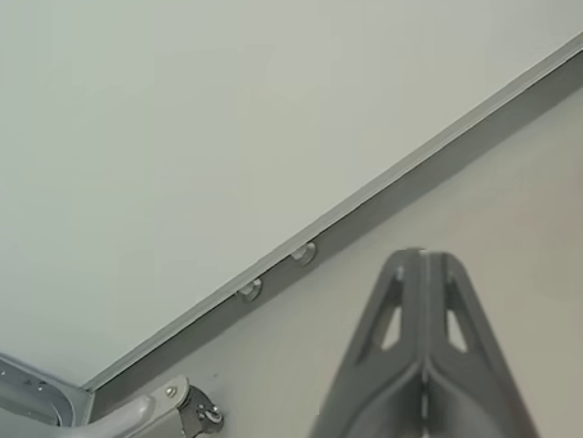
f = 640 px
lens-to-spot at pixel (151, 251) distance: 78 centimetres
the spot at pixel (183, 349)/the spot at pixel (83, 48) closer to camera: the spot at pixel (83, 48)
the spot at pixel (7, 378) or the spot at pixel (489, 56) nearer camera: the spot at pixel (489, 56)
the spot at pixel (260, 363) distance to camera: 81 centimetres
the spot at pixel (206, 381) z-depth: 87 centimetres
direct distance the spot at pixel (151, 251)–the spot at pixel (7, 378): 28 centimetres
